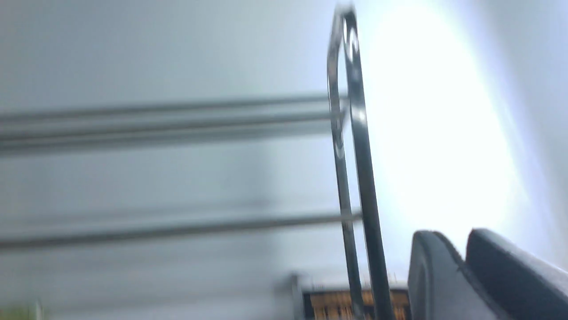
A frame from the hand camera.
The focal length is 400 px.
So how far away from us is the spot at x=518, y=120 in this picture? I need it in cm. Just the number. 97.1
am i right that the spot at x=323, y=30 is further from camera than the spot at x=241, y=295
Reply YES or NO. YES
What depth does the camera see the spot at x=101, y=213 at? I need it in cm. Just the number. 90.2
Compute the norm of the vector from the spot at x=101, y=213 to the spot at x=507, y=82. I need it in cm. Just the number. 100.5
From the camera's point of view, is the spot at x=131, y=29 more than 160 centimeters away? Reply YES or NO. NO
camera to the spot at x=399, y=220 distance pls
I need it in cm. Just the number. 90.1
Give an estimate of the distance between the spot at x=518, y=120 and the spot at x=131, y=29. I need it in cm. Just the number. 96.3
